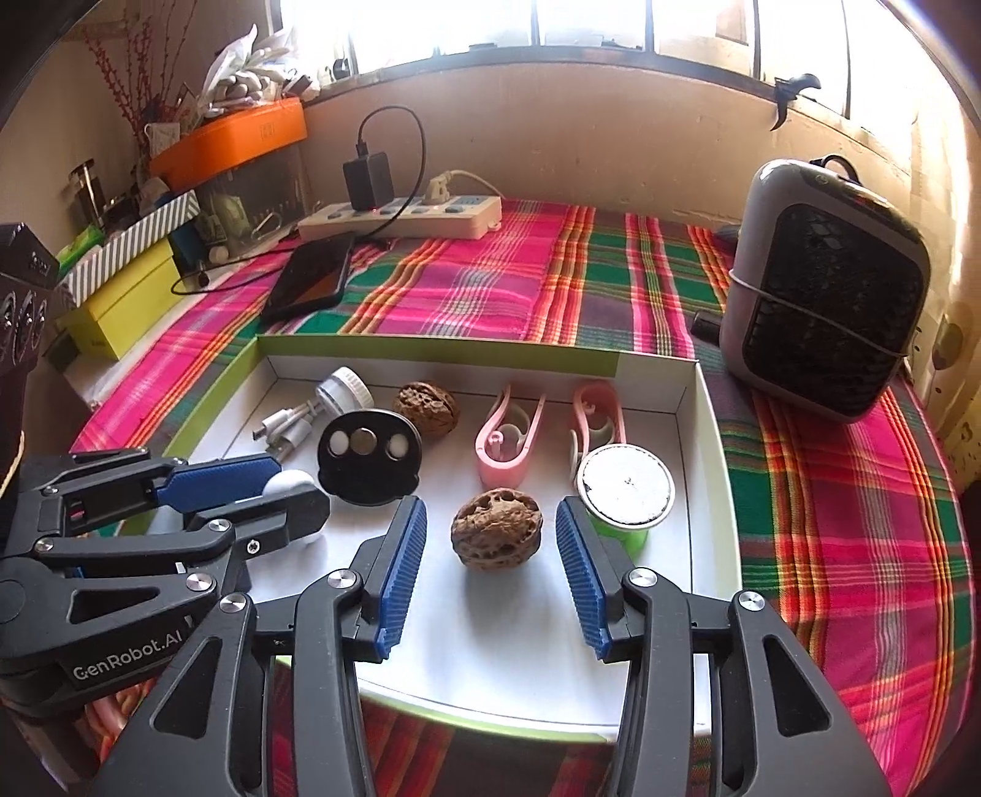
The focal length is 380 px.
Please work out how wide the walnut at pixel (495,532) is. 3.0cm
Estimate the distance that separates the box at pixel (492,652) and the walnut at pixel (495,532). 4.4cm
